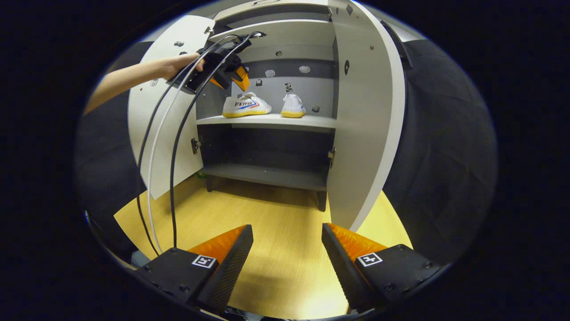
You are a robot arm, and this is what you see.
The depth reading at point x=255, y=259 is 278 millimeters.
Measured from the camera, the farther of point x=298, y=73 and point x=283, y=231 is point x=298, y=73.
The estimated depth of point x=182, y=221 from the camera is 355 millimeters.
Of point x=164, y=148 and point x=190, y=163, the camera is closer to point x=164, y=148.
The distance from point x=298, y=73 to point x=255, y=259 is 775 millimeters.
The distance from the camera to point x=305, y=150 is 680 millimeters.
